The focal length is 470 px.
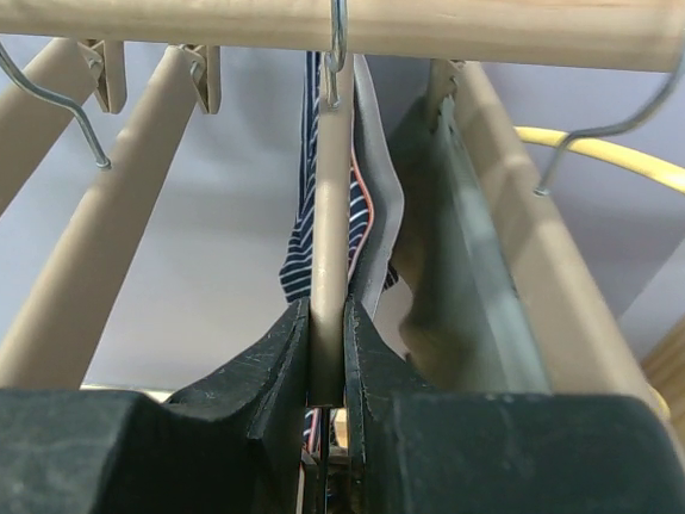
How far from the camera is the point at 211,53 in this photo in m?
0.26

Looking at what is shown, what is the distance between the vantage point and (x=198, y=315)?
0.51m

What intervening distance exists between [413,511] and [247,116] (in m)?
0.32

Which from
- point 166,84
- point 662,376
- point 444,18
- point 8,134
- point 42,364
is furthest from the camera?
point 662,376

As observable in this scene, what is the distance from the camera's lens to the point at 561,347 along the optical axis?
0.463 ft

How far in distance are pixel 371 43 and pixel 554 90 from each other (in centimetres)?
22.8

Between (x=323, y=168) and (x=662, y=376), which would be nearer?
(x=323, y=168)

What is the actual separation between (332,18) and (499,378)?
145mm

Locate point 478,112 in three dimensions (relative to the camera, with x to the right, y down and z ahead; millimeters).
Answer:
(57, -61, 196)

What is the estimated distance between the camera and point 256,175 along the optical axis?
360mm

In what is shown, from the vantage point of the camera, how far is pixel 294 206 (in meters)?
0.38

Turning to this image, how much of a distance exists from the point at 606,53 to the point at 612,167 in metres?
0.25

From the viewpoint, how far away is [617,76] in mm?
279

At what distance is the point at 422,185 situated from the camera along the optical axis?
0.29 metres

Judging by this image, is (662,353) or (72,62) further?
(662,353)

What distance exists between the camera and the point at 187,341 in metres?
0.55

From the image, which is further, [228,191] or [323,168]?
[228,191]

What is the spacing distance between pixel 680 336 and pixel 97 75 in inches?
12.91

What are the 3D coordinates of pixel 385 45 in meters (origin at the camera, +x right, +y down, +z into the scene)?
(0.010, -0.048, 0.106)

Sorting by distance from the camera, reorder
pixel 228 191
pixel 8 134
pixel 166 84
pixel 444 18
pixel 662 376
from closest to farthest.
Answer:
1. pixel 444 18
2. pixel 8 134
3. pixel 166 84
4. pixel 662 376
5. pixel 228 191

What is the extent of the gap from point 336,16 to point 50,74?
0.17m

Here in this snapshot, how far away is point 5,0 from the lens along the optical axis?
104mm

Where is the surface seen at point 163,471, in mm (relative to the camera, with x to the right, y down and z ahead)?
(-16, 19, 41)
